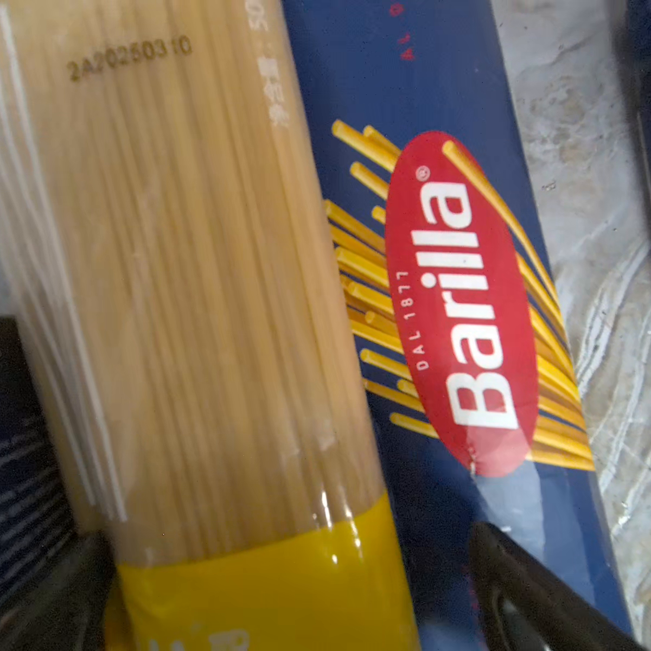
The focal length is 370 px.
Is the wide Barilla box near (445, 274) less than 10 centimetres away from the gripper tips or not? True or false?
True.
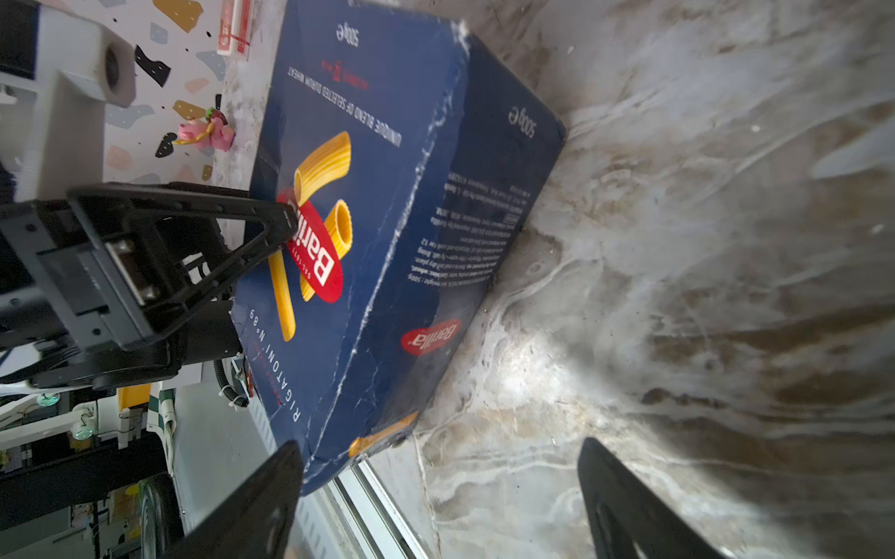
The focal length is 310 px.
Is the wide box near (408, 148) less than 20 centimetres away from the gripper tips or not? True or false?
True.
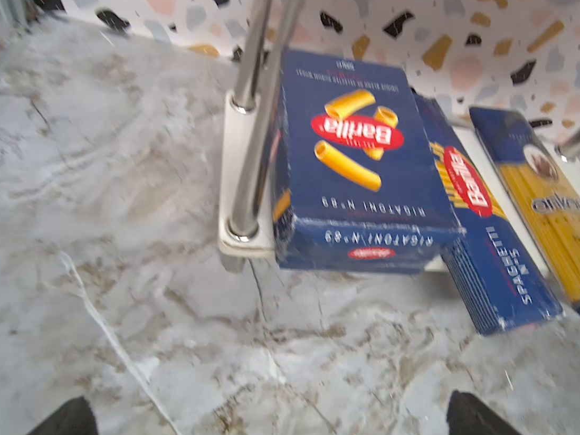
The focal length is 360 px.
Is the wide Barilla box near (362, 208) less than 44 centimetres away from the gripper tips or not? True or false?
True.
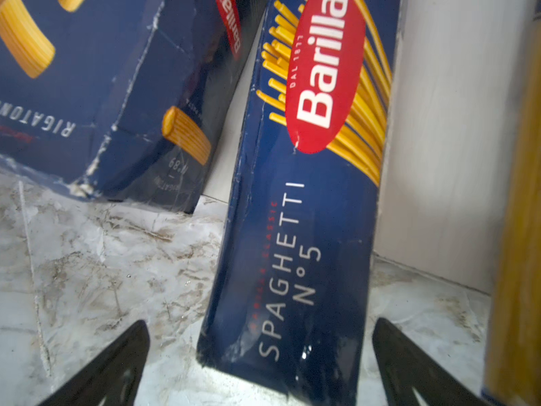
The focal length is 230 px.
Is the wide box near (87, 90) less than 5 centimetres away from the gripper tips or not? True or false?
False.
